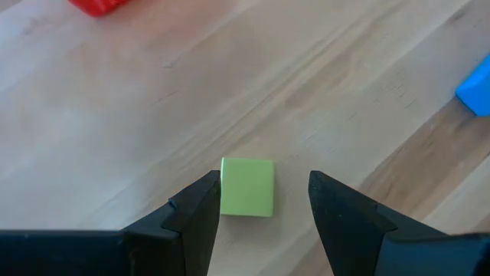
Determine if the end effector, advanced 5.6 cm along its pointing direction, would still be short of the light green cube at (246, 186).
Nope
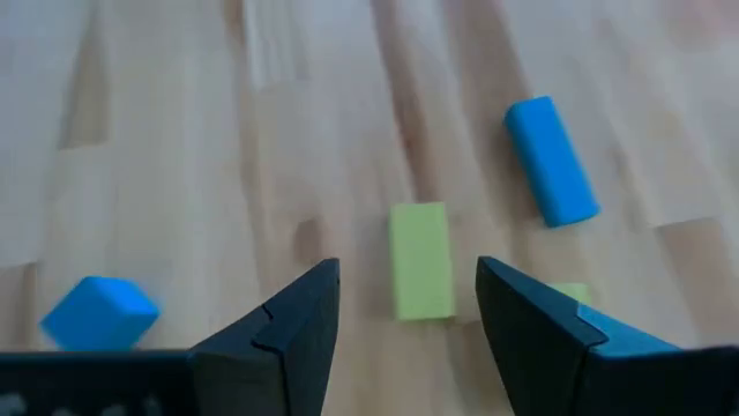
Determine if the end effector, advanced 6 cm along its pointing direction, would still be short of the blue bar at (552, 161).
Yep
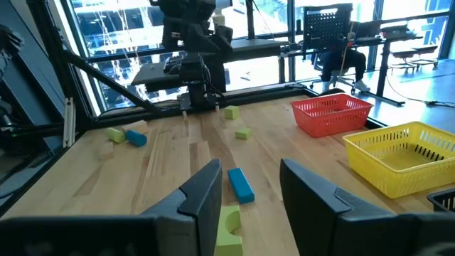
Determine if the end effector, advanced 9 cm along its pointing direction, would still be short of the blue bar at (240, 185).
Yep
